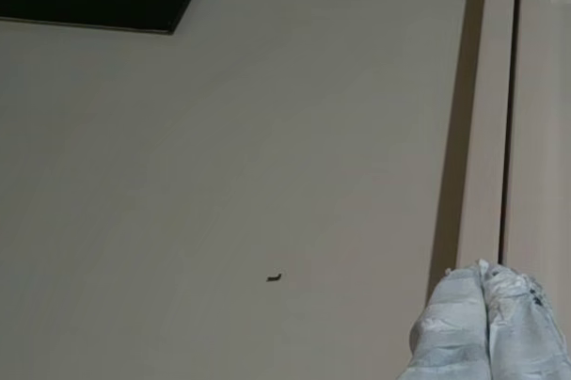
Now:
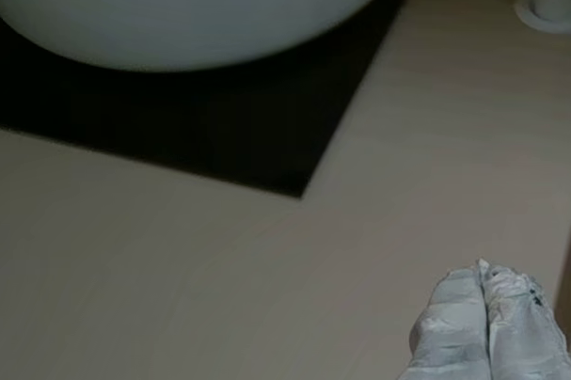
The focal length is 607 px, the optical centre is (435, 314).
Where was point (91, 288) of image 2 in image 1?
out of view
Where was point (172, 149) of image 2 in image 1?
[21, 5]
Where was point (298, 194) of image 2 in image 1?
[170, 28]
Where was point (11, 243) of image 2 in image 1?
out of view
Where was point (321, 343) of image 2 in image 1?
[208, 156]
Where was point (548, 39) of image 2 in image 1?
out of view
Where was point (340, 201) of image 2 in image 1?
[215, 35]
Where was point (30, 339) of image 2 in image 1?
out of view
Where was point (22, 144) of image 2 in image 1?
out of view
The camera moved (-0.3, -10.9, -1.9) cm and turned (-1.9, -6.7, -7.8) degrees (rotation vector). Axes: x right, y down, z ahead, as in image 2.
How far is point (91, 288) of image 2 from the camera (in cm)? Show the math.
In image 1: out of view, so can't triangulate
Depth: about 32.7 cm
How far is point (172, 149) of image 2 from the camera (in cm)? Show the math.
In image 1: (21, 5)
Lens distortion: too large to triangulate
Depth: about 36.9 cm
